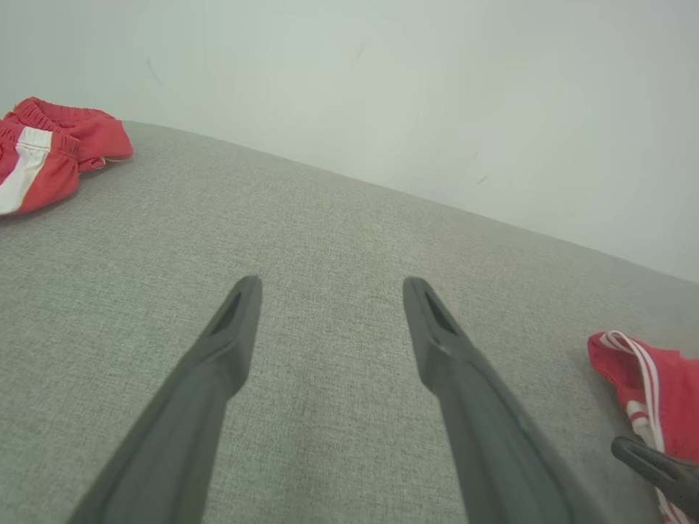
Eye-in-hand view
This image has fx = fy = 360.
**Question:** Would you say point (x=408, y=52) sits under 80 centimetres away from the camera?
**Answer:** yes

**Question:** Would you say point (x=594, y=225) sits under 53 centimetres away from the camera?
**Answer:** no

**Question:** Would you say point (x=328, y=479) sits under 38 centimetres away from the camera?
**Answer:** yes

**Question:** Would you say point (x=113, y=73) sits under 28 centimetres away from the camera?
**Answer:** no

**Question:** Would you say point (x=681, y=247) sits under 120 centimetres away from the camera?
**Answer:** yes

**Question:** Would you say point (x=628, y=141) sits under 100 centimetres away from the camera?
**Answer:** yes

